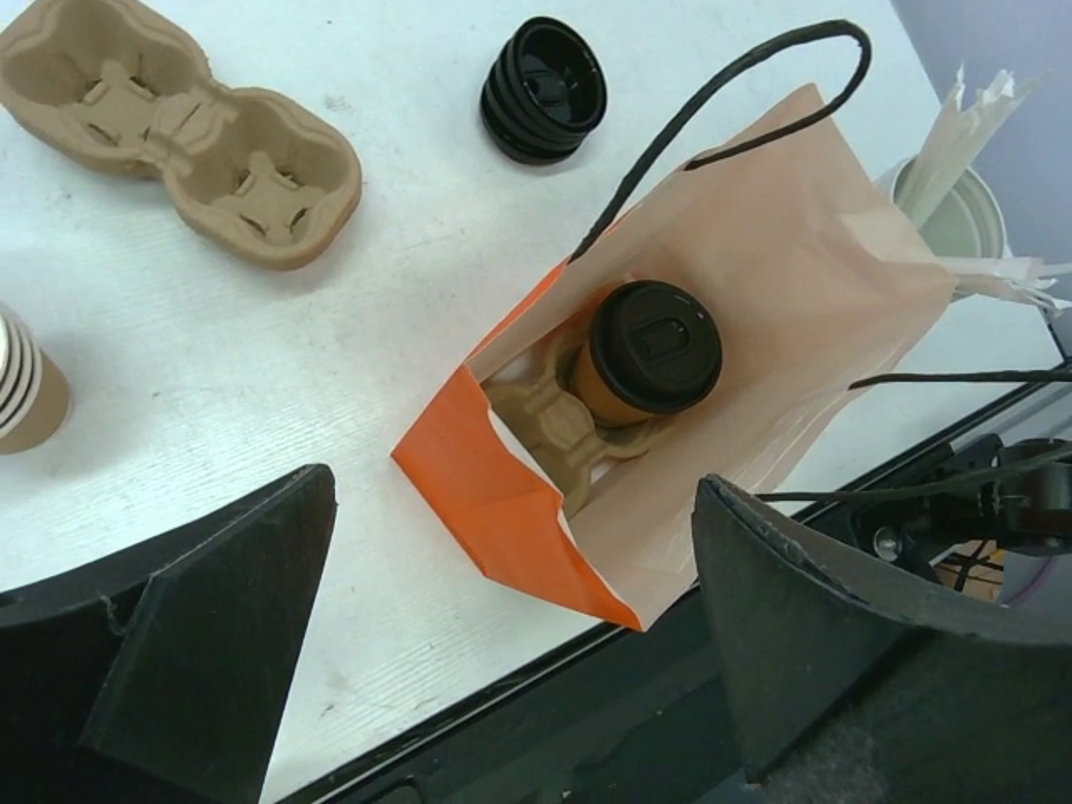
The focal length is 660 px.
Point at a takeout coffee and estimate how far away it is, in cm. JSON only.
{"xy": [649, 360], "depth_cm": 39.5}
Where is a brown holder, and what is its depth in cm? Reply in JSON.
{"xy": [106, 82], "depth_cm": 43.0}
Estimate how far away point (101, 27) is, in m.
0.41
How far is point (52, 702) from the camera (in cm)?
6.4
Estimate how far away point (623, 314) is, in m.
0.40
